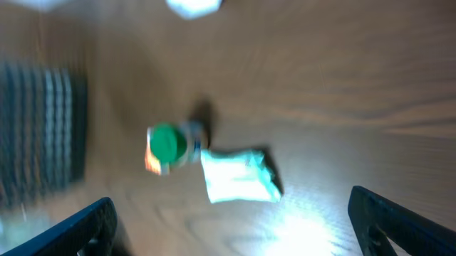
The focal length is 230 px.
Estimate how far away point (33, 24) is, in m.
0.84
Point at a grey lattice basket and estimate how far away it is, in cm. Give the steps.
Pixel: (43, 92)
Edges: (43, 68), (43, 195)
Span in pixels = 195 - 68 = 127 px
Actual span ~ 33.1 cm
Distance = focal length * actual span / span in pixels = 230 * 33.1 / 127 = 59.9 cm
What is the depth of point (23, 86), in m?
0.54
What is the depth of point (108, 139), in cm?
61.5
